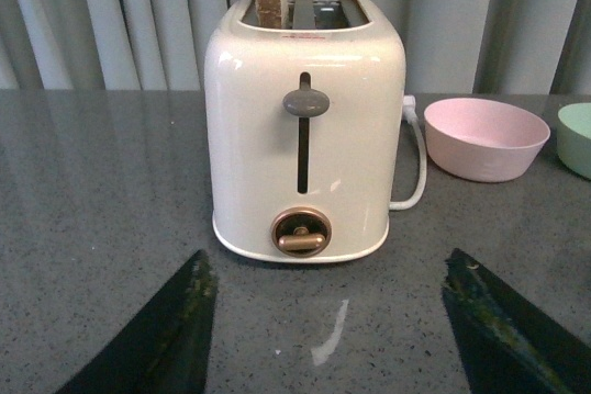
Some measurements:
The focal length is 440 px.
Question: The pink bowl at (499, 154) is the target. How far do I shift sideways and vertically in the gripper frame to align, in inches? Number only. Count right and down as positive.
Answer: (7.4, 4.7)

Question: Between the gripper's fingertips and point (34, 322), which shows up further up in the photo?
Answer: the gripper's fingertips

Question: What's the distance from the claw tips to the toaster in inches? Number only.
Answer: 5.6

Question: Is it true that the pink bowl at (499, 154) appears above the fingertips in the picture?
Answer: yes

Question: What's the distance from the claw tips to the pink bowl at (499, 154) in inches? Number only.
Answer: 13.6

